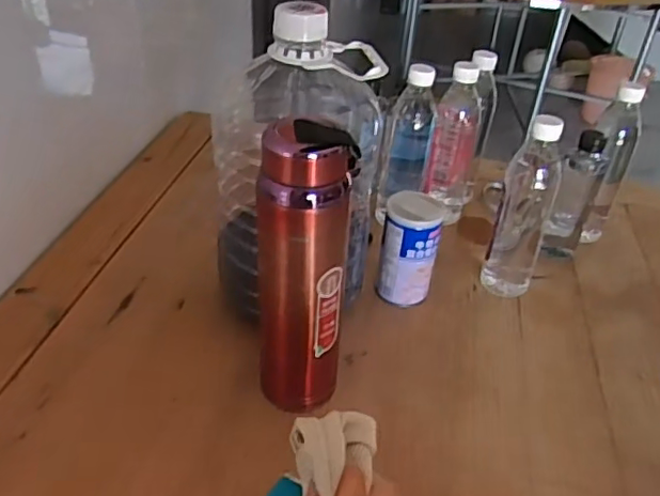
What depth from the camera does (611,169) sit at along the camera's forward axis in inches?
32.12

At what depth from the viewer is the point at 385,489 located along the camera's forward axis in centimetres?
44.6

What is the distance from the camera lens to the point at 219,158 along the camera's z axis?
2.189 ft

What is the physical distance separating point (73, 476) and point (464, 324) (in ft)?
1.45

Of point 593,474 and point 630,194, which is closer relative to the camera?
point 593,474

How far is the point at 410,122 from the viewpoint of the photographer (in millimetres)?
817

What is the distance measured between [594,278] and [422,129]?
0.991 ft

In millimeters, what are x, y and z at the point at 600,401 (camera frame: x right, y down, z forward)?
(280, 158, 656)

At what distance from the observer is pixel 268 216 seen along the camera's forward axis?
518mm

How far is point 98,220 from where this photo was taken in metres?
0.86

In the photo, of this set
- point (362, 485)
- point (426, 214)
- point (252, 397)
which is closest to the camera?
point (362, 485)

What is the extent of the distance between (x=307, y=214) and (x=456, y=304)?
12.96 inches

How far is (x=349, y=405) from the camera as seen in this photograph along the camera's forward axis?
62.9 centimetres

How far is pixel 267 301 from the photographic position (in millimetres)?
565

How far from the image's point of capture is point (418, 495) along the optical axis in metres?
0.55

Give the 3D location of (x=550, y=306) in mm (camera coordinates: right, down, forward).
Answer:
(270, 71, 777)

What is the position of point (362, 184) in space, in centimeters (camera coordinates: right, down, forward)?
(3.4, -6.6, 66.1)

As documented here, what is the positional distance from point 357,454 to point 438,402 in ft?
0.67

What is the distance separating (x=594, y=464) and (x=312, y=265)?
0.33 metres

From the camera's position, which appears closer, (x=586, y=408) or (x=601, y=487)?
(x=601, y=487)

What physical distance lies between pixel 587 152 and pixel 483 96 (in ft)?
0.51

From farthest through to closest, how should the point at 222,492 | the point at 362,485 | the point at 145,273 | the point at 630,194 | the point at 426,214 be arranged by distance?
the point at 630,194 > the point at 145,273 > the point at 426,214 > the point at 222,492 > the point at 362,485
